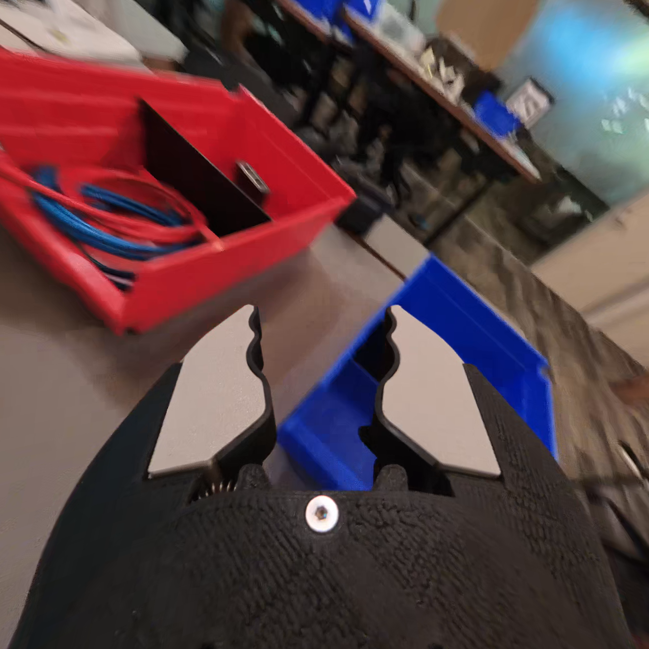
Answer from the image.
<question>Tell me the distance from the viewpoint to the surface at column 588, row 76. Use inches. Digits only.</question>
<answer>96.4</answer>
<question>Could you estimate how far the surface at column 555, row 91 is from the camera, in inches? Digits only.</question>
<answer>101.4</answer>
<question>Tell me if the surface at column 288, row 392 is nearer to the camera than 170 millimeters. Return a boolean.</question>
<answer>False</answer>
